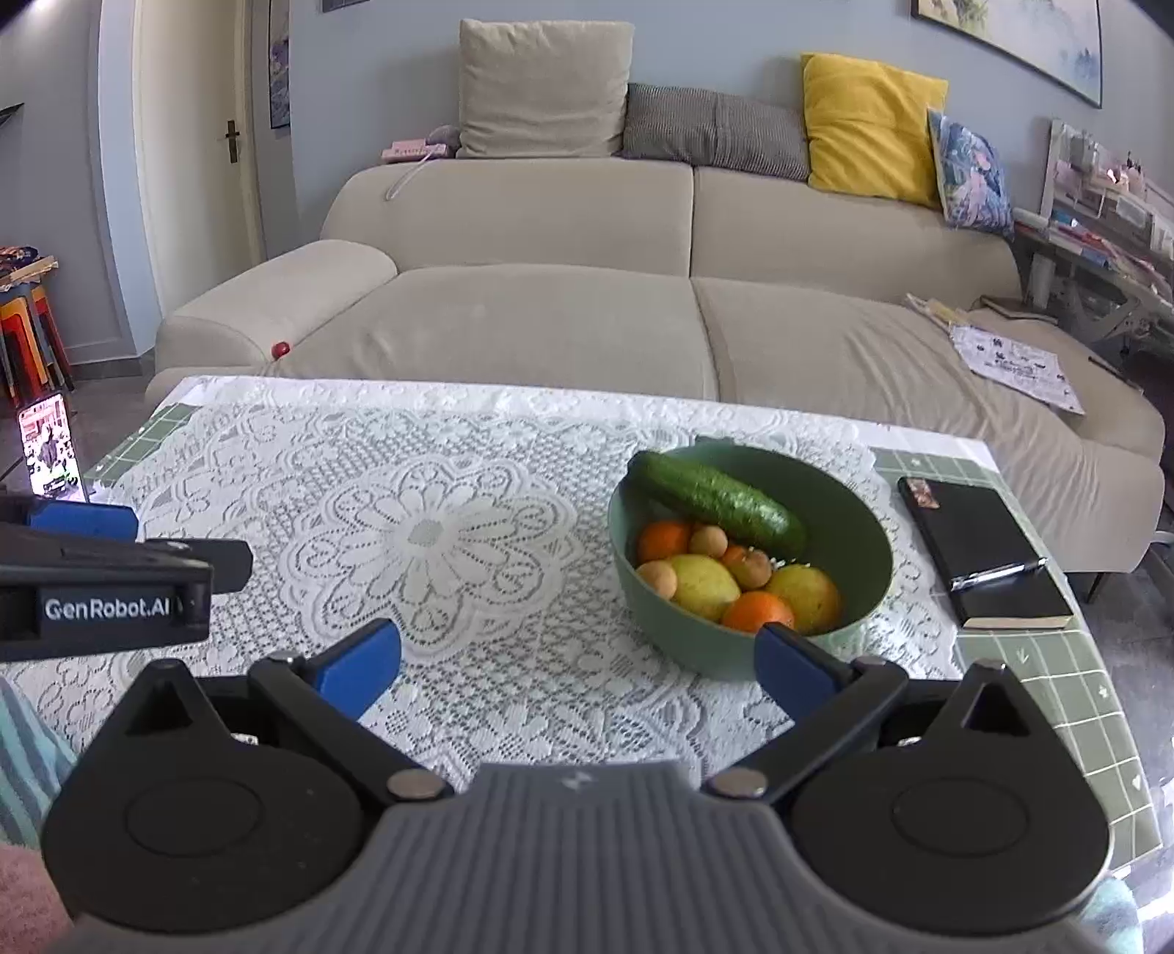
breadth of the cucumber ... 1.4 in
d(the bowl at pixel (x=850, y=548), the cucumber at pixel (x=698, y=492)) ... 5.1 in
